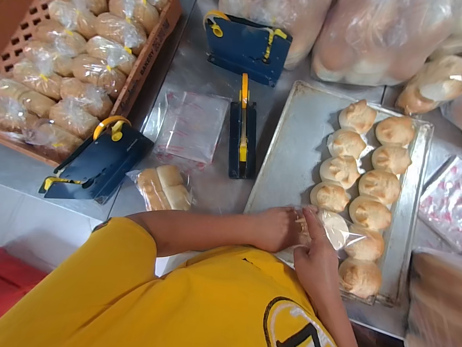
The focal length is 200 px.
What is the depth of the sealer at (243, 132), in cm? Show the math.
Endpoints: (244, 73), (241, 178)
Physical size ≈ 25.4 cm
Size in the image = √((244 − 241)² + (178 − 73)²) = 105 px
Distance from the camera = focal length × physical size ÷ size in the image = 200 × 25.4 ÷ 105 = 48.4 cm
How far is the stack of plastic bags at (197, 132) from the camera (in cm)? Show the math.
Endpoints: (199, 94), (181, 158)
Physical size ≈ 18.3 cm
Size in the image = √((199 − 181)² + (158 − 94)²) = 66 px
Distance from the camera = focal length × physical size ÷ size in the image = 200 × 18.3 ÷ 66 = 55.5 cm
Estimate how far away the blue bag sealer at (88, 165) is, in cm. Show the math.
Endpoints: (127, 119), (49, 198)
Physical size ≈ 27.1 cm
Size in the image = √((127 − 49)² + (198 − 119)²) = 111 px
Distance from the camera = focal length × physical size ÷ size in the image = 200 × 27.1 ÷ 111 = 48.8 cm
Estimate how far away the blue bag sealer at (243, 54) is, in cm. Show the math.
Endpoints: (204, 25), (288, 51)
Physical size ≈ 23.0 cm
Size in the image = √((288 − 204)² + (51 − 25)²) = 88 px
Distance from the camera = focal length × physical size ÷ size in the image = 200 × 23.0 ÷ 88 = 52.3 cm
